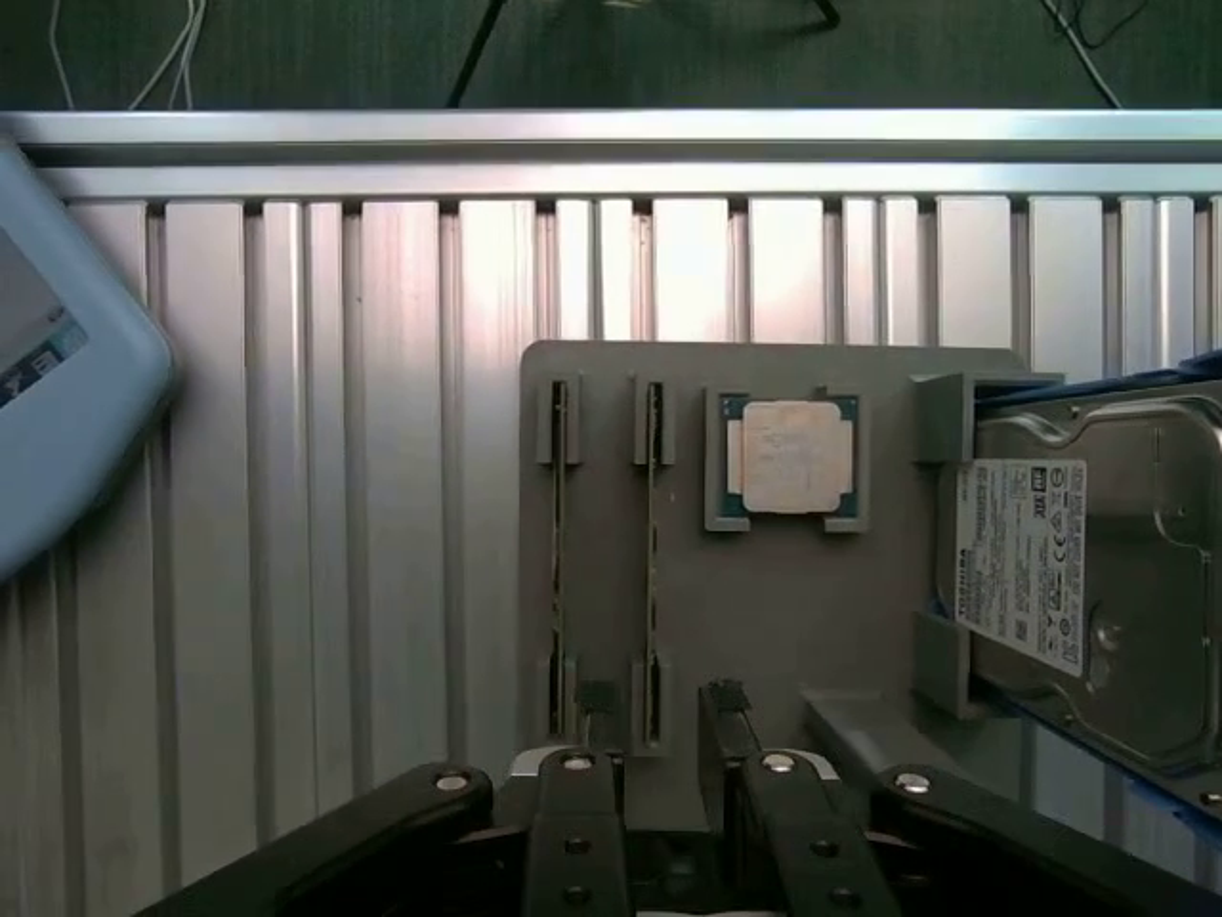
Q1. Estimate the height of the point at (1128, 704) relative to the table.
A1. About 12.2 centimeters

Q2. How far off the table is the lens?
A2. About 31.0 centimeters

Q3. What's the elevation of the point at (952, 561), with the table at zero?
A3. About 2.9 centimeters

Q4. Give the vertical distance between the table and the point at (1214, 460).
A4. About 14.7 centimeters

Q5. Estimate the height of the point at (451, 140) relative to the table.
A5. About 0.0 centimeters

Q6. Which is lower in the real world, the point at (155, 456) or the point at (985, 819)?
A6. The point at (155, 456)

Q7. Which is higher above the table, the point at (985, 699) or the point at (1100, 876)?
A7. The point at (1100, 876)

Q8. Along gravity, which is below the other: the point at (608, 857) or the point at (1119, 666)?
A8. The point at (1119, 666)

